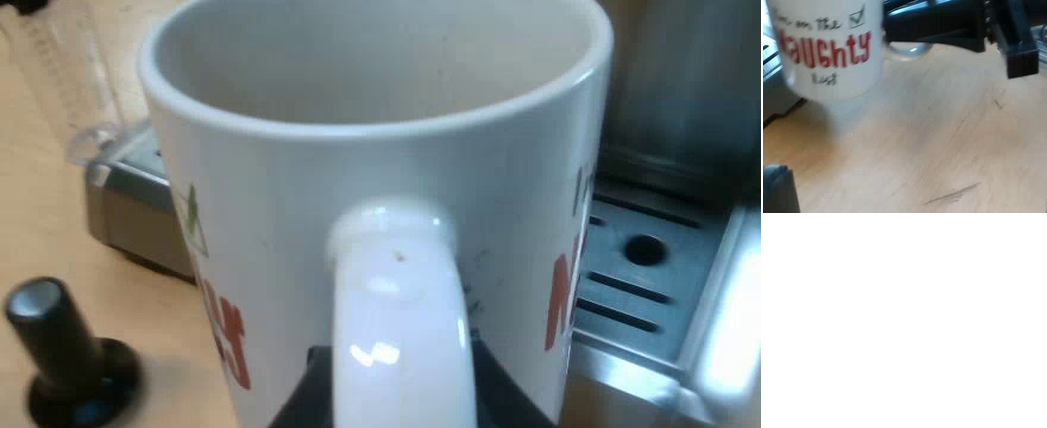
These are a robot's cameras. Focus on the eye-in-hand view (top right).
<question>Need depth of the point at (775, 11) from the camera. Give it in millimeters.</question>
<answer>approximately 273 mm</answer>
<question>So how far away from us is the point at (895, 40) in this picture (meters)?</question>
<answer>approximately 0.308 m</answer>
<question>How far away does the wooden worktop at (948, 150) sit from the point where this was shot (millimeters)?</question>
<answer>approximately 465 mm</answer>
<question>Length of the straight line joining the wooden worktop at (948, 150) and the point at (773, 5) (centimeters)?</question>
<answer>approximately 26.2 cm</answer>
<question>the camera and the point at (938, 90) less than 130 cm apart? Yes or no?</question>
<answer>yes</answer>
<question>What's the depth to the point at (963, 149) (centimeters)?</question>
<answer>approximately 46.9 cm</answer>
